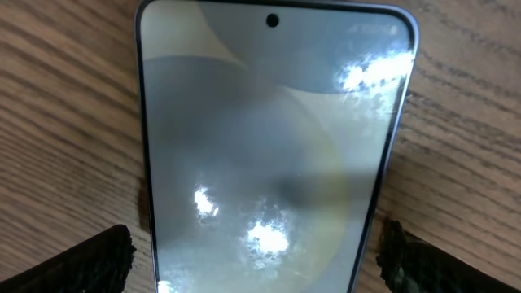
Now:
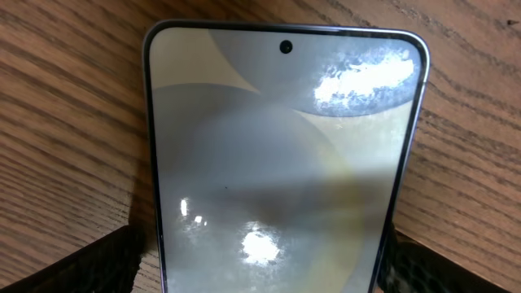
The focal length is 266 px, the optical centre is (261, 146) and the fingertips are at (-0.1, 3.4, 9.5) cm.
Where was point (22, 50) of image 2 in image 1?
[14, 26]
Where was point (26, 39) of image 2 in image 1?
[17, 15]
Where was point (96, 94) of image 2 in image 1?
[83, 70]
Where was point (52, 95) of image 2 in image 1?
[43, 70]
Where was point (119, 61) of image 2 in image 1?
[102, 37]
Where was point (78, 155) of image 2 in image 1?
[68, 128]
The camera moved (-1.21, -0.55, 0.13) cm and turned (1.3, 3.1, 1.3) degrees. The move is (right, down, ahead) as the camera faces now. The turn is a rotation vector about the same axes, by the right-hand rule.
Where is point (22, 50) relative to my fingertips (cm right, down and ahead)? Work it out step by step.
In image 1: (14, 26)
Lens distortion: small
With the camera's turn undone = (14, 26) rotated by (-1.3, -3.1, -1.3) degrees = (-14, 33)
Parallax in x = -14 - 22 = -36 px
Pixels from centre = -14 - 261 = -275 px
Depth = (focal length * move right - pixels from centre * move ahead) / parallax = (266 * (-1.21) - (-275) * 0.13) / (-36) = (-321.86 - (-35.75)) / (-36) = -286.11 / (-36) = 7.9 cm
Right of the camera = (x - centre x) * depth / focal length = (22 - 261) * 7.9 / 266 = -7.1 cm
Down from the camera = (y - centre y) * depth / focal length = (50 - 146) * 7.9 / 266 = -2.9 cm
Offset = (right, down, depth) - fingertips = (-7.1, -2.9, 7.9) - (-0.1, 3.4, 9.5) = (-7.0, -6.3, -1.6) cm
Would the fingertips close on that exact spot? no
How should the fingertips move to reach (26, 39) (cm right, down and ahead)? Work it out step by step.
In image 1: (17, 15)
Lens distortion: small
With the camera's turn undone = (17, 15) rotated by (-1.3, -3.1, -1.3) degrees = (-11, 22)
Parallax in x = -11 - 26 = -37 px
Pixels from centre = -11 - 261 = -272 px
Depth = (focal length * move right - pixels from centre * move ahead) / parallax = (266 * (-1.21) - (-272) * 0.13) / (-37) = (-321.86 - (-35.36)) / (-37) = -286.5 / (-37) = 7.7 cm
Right of the camera = (x - centre x) * depth / focal length = (26 - 261) * 7.7 / 266 = -6.8 cm
Down from the camera = (y - centre y) * depth / focal length = (39 - 146) * 7.7 / 266 = -3.1 cm
Offset = (right, down, depth) - fingertips = (-6.8, -3.1, 7.7) - (-0.1, 3.4, 9.5) = (-6.7, -6.5, -1.8) cm
Would the fingertips close on that exact spot? no
